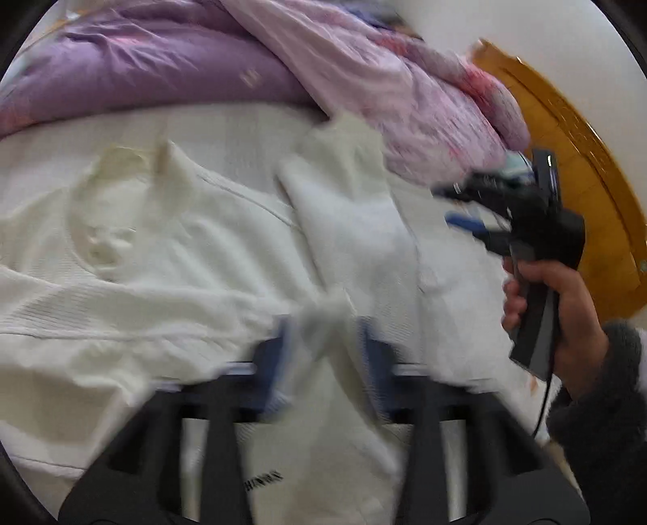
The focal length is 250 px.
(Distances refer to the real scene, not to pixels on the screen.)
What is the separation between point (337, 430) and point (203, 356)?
0.123 metres

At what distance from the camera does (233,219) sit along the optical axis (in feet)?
0.734

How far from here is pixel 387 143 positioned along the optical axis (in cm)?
38.1

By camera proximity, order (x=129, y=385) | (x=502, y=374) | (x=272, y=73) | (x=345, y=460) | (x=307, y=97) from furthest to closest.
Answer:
1. (x=307, y=97)
2. (x=272, y=73)
3. (x=502, y=374)
4. (x=345, y=460)
5. (x=129, y=385)

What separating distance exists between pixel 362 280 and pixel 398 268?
5.7 cm

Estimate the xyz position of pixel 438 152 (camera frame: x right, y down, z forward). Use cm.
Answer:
(21.8, -20.2, 39.9)

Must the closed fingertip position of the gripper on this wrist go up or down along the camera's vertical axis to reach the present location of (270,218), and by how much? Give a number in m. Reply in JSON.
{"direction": "up", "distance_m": 0.076}

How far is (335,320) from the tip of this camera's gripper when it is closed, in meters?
0.073

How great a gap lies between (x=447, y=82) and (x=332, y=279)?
670 mm

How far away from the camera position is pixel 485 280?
0.360 m

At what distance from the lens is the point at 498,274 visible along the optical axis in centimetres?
39.3

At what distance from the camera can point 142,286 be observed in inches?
6.32

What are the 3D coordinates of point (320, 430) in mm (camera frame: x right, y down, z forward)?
(-2, 138, 165)

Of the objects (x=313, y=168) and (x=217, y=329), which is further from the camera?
(x=313, y=168)

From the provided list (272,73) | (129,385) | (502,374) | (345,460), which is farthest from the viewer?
(272,73)

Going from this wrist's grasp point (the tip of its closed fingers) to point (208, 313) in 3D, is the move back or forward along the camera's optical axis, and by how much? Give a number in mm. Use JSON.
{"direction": "forward", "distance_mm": 46}

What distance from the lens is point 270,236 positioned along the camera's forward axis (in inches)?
9.14

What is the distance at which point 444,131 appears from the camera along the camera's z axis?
15.97 inches

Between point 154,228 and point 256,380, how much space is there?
0.185 m

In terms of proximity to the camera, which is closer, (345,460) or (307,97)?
(345,460)

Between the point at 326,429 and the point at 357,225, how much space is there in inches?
8.62

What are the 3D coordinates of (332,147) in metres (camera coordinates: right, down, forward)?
(0.014, -0.170, 0.346)

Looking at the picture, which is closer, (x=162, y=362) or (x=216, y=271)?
(x=162, y=362)

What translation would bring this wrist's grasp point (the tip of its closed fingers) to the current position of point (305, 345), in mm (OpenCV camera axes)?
(-14, 35, 63)

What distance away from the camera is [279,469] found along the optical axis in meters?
0.136

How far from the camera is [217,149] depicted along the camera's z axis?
0.258 m

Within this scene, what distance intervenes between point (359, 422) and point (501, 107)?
0.820m
